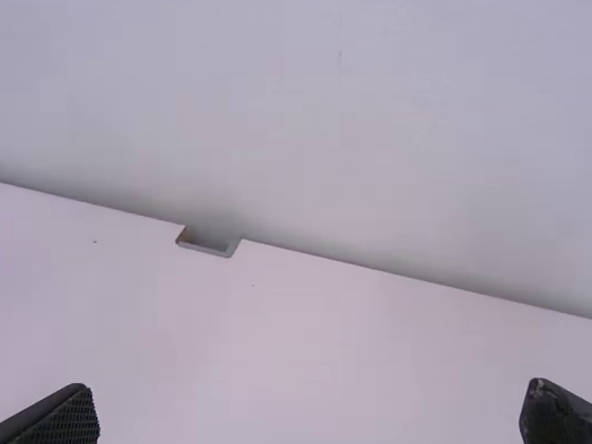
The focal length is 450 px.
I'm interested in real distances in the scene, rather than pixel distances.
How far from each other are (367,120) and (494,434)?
0.890 feet

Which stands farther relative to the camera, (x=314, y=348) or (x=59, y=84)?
(x=59, y=84)

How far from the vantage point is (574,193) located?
366 mm

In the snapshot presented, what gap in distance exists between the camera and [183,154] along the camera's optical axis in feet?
1.517

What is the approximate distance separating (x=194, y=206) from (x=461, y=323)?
1.005ft

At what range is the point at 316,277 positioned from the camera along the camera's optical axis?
445mm

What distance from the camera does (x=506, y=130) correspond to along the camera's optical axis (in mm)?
352

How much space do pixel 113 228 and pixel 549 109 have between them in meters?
0.429

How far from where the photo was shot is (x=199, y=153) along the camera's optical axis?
456mm

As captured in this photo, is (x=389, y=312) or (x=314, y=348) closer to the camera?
(x=314, y=348)

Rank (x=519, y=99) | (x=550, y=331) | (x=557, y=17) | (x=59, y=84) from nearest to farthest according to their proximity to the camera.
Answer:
(x=557, y=17), (x=519, y=99), (x=550, y=331), (x=59, y=84)

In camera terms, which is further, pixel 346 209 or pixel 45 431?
pixel 346 209

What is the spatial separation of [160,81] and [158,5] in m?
0.067

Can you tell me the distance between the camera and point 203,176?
474 millimetres

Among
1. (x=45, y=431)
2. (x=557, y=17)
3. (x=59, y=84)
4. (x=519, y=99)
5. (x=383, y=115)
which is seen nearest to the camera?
(x=45, y=431)

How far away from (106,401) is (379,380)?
217 millimetres

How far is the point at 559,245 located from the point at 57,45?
1.654 feet

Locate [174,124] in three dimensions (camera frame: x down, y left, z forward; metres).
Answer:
(-0.095, 0.120, 0.444)

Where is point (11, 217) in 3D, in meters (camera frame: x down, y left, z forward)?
(-0.005, 0.314, 0.492)

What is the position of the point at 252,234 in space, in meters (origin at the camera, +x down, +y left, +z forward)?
(0.014, 0.049, 0.503)

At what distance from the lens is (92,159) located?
0.505 metres

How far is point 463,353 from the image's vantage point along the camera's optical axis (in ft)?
1.259

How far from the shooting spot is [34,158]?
530 millimetres
